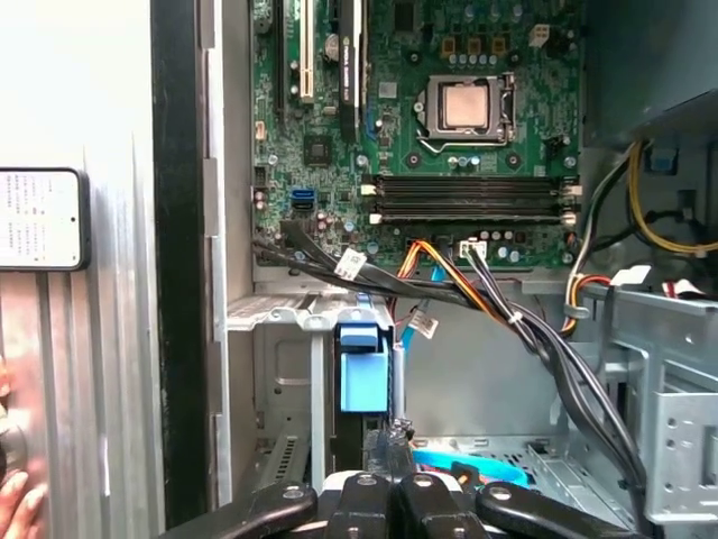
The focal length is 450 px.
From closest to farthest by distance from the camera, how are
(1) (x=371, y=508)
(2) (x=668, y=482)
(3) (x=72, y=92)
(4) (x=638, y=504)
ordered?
1. (1) (x=371, y=508)
2. (2) (x=668, y=482)
3. (4) (x=638, y=504)
4. (3) (x=72, y=92)

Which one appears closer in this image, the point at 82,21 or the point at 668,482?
the point at 668,482

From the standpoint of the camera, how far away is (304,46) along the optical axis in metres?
0.312

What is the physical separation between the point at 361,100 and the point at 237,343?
176 millimetres

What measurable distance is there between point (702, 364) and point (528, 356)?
0.503 feet

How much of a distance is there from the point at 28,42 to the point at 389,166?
296 mm

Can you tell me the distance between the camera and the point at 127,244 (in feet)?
1.150

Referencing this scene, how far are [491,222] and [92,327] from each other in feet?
1.069

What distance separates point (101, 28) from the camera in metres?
0.340

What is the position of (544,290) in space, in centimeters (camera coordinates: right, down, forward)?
(14.5, 1.2, 34.5)

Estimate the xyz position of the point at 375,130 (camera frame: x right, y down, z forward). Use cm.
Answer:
(1.2, -10.6, 32.8)

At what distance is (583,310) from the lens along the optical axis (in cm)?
30.8

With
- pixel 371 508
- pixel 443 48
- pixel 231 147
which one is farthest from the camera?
pixel 443 48

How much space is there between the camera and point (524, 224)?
0.334 meters

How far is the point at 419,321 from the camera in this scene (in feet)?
0.995

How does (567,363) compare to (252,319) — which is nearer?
(252,319)

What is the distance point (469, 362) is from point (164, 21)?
305 millimetres

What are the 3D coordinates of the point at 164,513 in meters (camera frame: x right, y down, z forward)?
(-0.082, 0.101, 0.185)

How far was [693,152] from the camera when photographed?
1.122 ft

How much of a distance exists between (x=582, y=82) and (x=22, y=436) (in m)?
0.525

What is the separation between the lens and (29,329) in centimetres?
35.4

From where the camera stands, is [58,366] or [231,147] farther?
[58,366]

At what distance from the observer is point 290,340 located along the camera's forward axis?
1.159 ft
